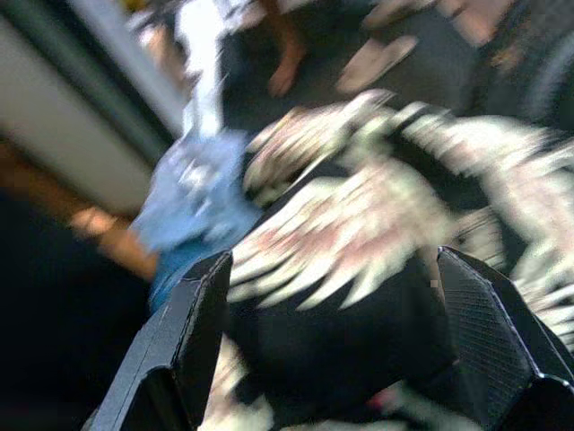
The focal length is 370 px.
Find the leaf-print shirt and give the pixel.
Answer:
(359, 242)

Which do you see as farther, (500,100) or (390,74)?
(390,74)

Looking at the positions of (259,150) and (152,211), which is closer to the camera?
(259,150)

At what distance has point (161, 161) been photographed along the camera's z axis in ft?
1.307

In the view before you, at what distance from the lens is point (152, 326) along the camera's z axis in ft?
0.256

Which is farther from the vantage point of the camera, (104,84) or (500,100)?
(104,84)

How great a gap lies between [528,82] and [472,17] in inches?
33.09

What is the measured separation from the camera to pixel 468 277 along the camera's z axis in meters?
0.094

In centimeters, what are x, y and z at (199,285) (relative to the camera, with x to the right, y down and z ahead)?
(-2.2, 1.7, 9.0)

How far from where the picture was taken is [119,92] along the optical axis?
868 millimetres

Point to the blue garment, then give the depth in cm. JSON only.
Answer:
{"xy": [194, 194], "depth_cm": 31.1}

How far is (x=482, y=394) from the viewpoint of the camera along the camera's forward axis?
0.266ft

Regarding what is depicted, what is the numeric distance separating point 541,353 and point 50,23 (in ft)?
3.265

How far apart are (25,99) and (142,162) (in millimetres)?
260

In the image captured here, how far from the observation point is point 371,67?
1.060 metres

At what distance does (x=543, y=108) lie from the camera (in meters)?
0.362

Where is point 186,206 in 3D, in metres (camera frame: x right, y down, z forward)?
(-0.088, -0.007, 0.311)

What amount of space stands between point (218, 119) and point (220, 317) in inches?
45.58

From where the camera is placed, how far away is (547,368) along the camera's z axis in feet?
0.210
